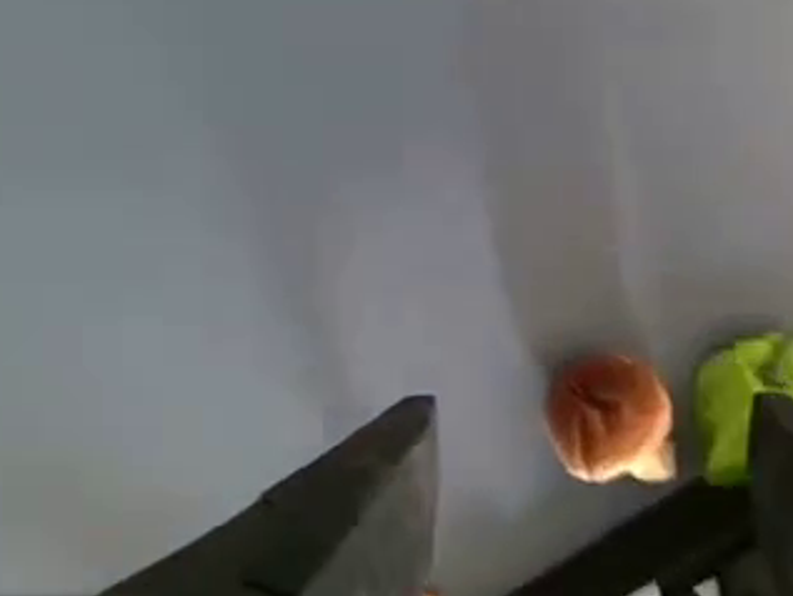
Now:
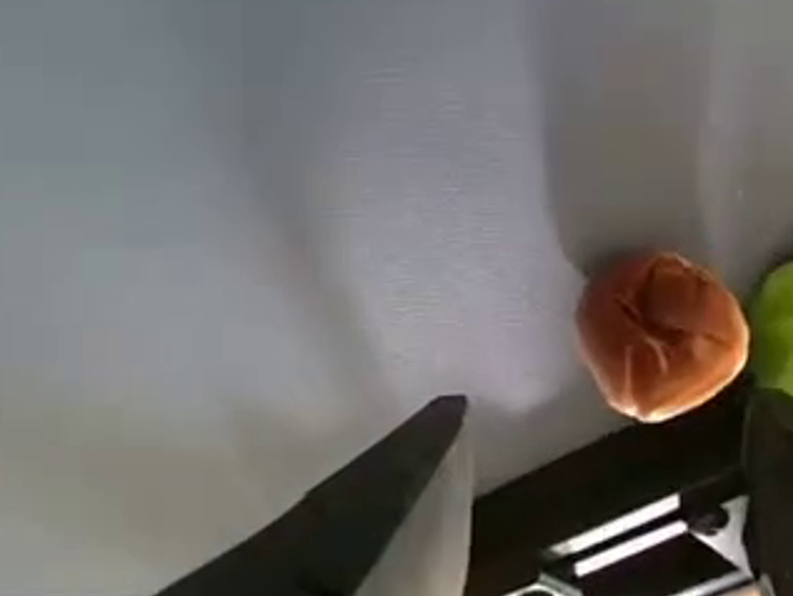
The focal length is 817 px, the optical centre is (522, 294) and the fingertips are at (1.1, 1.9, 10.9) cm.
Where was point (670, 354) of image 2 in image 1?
[606, 420]
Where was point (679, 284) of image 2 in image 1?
[614, 370]
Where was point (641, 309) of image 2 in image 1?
[584, 388]
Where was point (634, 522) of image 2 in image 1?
out of view
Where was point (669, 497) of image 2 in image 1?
[648, 585]
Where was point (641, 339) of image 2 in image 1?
[583, 409]
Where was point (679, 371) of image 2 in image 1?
[615, 432]
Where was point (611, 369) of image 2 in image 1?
[566, 441]
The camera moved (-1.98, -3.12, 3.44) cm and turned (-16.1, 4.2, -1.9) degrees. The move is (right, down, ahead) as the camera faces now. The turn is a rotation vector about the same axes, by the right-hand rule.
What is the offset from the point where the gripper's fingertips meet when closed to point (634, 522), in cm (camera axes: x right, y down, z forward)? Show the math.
Match in image 1: out of view, so can't triangulate
Depth ≈ 17.2 cm
Right of the camera = (x - centre x) * depth / focal length = (634 - 522) * 17.2 / 817 = 2.4 cm
Down from the camera = (y - centre y) * depth / focal length = (522 - 294) * 17.2 / 817 = 4.8 cm
Offset = (right, down, depth) - fingertips = (2.4, 4.8, 17.2) - (1.1, 1.9, 10.9) = (1.3, 2.9, 6.3) cm
Between the fingers? no
